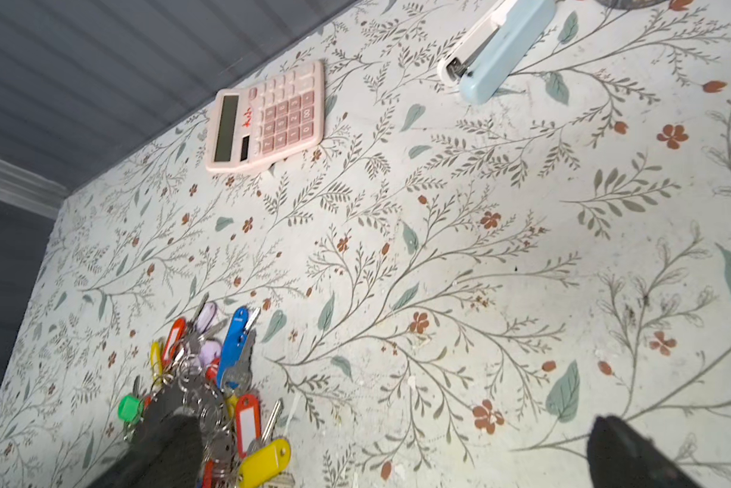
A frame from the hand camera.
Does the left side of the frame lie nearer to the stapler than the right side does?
no
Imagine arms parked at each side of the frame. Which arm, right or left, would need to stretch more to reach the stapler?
left
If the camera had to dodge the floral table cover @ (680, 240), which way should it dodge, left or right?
left
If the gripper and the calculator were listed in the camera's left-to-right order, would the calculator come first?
yes
